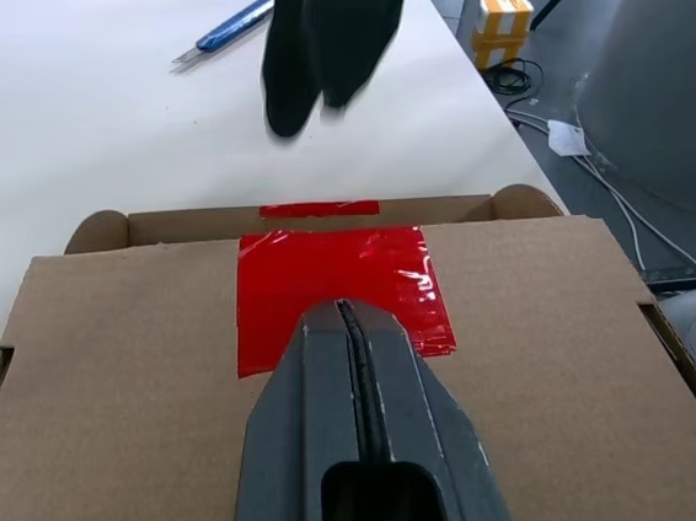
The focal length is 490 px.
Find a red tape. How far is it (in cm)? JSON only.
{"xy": [336, 290], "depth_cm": 11.6}
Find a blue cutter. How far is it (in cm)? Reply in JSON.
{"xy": [234, 23], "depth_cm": 33.8}
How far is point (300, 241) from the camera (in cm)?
12.6
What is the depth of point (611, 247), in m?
0.120
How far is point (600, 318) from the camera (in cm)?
10.6
